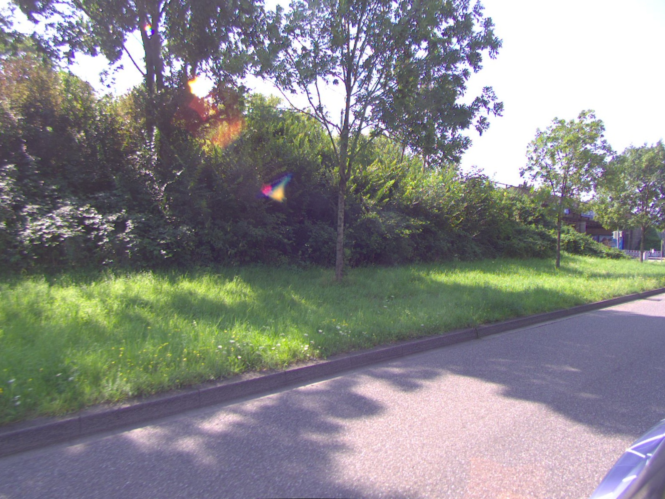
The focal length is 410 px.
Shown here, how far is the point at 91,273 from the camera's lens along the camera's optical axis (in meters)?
8.79

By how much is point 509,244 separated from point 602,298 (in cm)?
1134

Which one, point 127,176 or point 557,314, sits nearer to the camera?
point 557,314

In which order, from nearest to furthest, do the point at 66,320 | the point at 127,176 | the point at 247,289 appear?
the point at 66,320 → the point at 247,289 → the point at 127,176

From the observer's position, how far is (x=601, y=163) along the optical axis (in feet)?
61.9

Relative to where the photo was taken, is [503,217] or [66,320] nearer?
[66,320]

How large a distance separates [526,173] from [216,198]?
16.2 meters

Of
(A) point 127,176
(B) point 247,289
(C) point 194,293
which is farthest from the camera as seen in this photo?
(A) point 127,176

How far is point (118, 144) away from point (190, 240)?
3.98m

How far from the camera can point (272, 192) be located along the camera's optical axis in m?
12.4

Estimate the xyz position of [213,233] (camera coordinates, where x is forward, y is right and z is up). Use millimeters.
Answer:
(11377, -3336, 439)

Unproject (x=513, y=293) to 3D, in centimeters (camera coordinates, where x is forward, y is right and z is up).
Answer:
(1064, 452, -106)

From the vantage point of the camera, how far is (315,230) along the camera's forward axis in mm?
13754

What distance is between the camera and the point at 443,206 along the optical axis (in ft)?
58.2

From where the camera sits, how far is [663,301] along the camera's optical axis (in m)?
12.3

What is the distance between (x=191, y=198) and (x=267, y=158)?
415 cm

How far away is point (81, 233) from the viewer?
8787mm

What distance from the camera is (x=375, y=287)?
10.6 metres

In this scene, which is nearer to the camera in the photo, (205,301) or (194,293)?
(205,301)

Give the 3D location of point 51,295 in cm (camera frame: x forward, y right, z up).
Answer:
(667, -471, -75)

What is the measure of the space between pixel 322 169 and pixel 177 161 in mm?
4986

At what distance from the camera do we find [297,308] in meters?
7.74

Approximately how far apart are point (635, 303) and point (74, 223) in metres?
14.5
